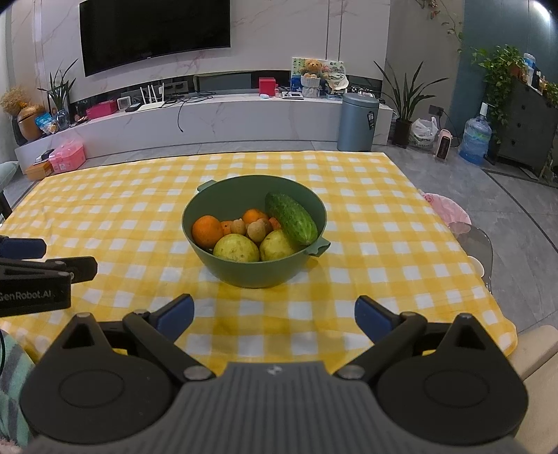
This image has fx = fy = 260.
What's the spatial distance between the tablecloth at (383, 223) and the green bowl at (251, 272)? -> 29.3 cm
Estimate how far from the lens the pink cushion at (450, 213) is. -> 84.9 cm
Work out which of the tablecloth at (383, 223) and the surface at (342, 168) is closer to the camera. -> The tablecloth at (383, 223)
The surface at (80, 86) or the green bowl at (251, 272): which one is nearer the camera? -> The green bowl at (251, 272)
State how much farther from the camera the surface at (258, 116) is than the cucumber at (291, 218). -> 135.6 cm
